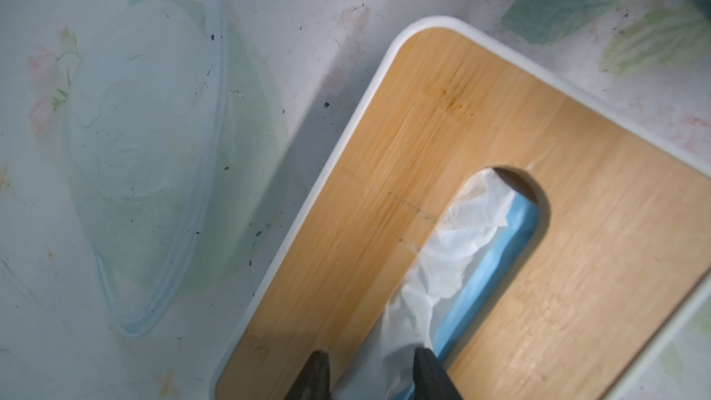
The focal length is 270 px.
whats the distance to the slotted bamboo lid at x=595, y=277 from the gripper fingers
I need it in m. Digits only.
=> 0.08
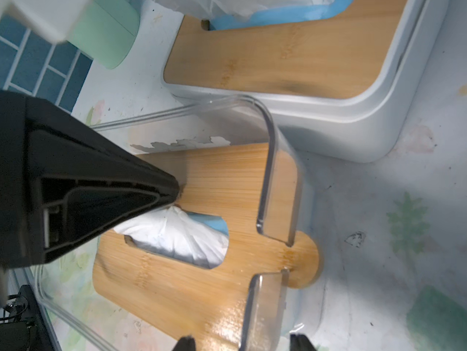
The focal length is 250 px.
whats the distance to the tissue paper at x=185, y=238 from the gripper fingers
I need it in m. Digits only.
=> 0.08
